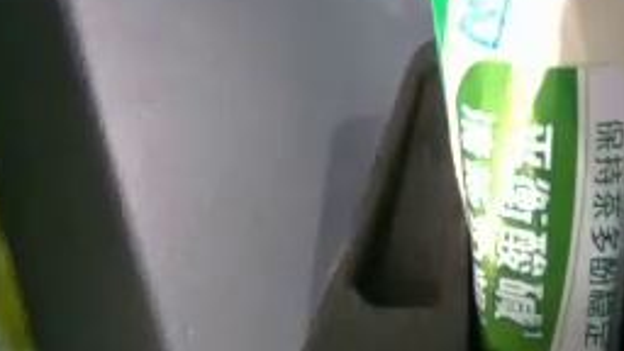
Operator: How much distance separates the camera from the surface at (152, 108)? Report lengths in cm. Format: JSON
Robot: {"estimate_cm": 16.0}
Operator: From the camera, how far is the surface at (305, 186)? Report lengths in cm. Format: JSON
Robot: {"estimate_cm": 16.1}
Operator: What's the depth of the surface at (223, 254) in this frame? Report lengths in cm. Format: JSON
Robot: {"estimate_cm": 16.2}
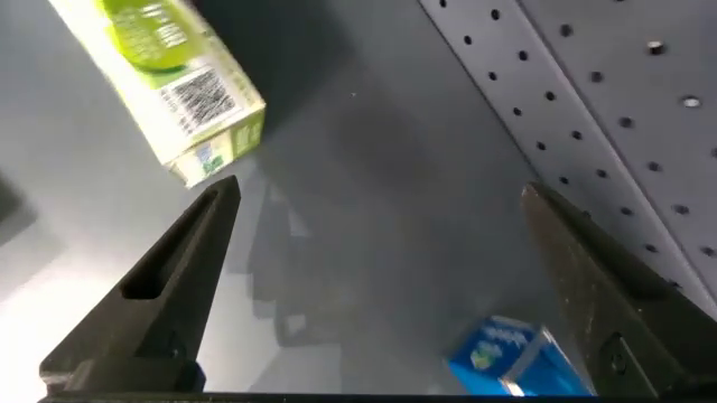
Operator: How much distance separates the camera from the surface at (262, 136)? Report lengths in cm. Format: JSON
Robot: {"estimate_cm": 18.6}
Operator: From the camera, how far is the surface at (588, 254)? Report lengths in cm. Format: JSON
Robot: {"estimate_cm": 8.7}
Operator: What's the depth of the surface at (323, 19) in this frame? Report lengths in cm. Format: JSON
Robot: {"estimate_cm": 19.7}
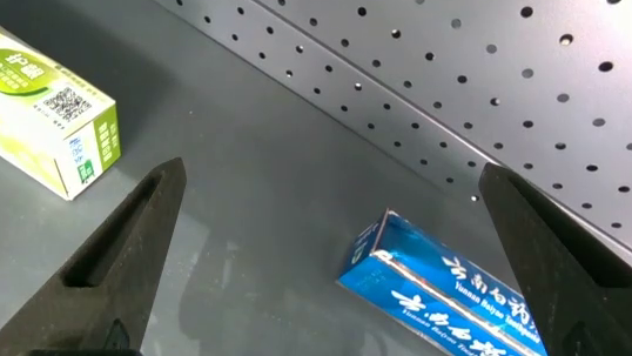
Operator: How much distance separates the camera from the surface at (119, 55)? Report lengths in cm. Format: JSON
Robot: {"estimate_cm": 26.3}
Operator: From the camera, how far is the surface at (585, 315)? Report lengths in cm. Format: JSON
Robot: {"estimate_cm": 7.6}
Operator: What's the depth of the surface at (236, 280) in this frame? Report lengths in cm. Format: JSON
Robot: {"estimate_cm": 22.3}
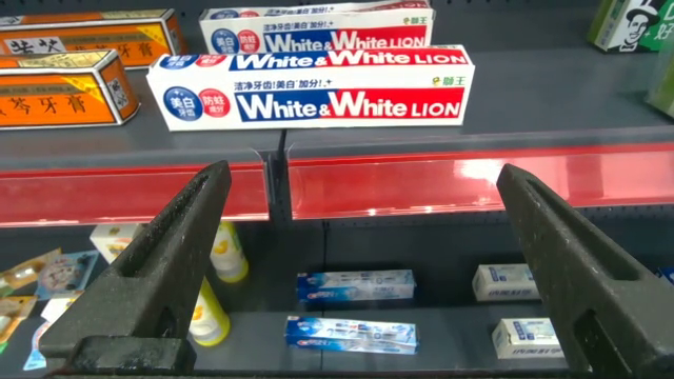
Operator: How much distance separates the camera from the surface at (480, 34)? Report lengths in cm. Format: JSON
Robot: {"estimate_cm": 36.0}
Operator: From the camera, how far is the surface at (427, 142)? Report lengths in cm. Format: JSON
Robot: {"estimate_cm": 22.6}
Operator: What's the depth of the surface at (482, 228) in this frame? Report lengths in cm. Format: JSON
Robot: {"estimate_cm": 70.1}
